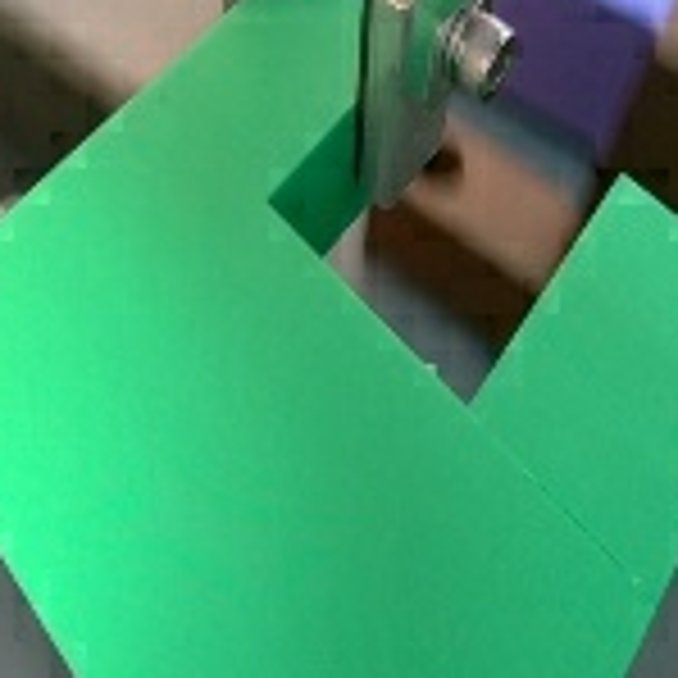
- Is the surface at [234, 507] less than 3.2 in from the camera? Answer yes or no.
- No
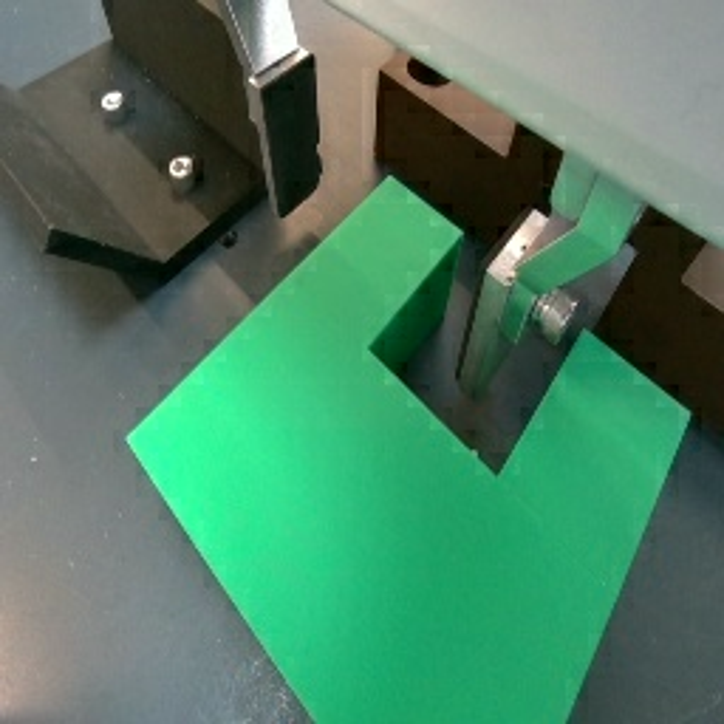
- Is the surface at [74, 592] less than 2 in from the camera? Answer yes or no.
- No
